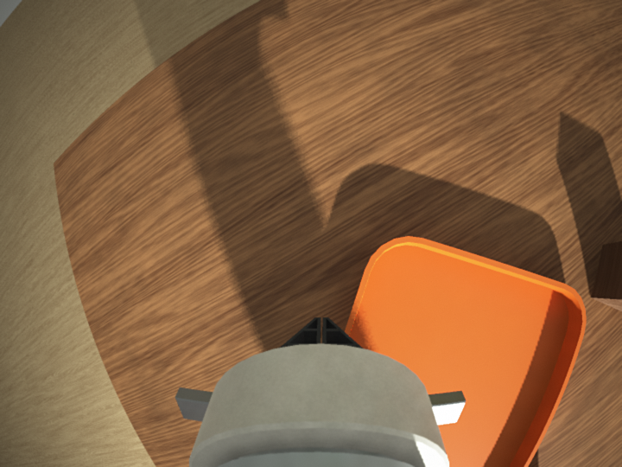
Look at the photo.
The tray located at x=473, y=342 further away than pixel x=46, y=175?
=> No
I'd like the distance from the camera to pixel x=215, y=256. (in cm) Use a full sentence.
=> The range from the camera to pixel x=215, y=256 is 23.0 centimeters.
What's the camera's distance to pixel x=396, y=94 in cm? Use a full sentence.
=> Pixel x=396, y=94 appears at a camera distance of 21.9 centimeters.
